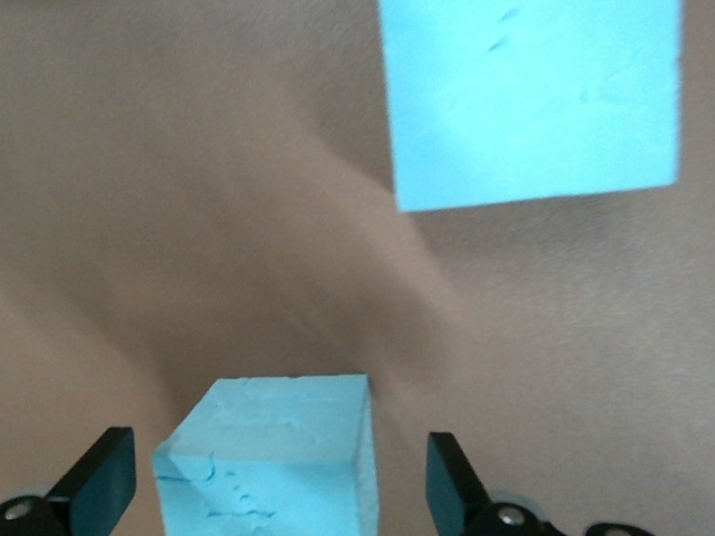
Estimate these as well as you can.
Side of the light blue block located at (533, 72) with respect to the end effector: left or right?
Going by the photo, right.
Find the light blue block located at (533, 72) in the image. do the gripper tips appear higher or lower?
The gripper tips are lower in the image.
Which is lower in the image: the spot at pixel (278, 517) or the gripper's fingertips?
The spot at pixel (278, 517) is lower in the image.
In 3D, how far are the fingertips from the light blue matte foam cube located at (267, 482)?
The fingertips are 1.0 in from the light blue matte foam cube located at (267, 482).
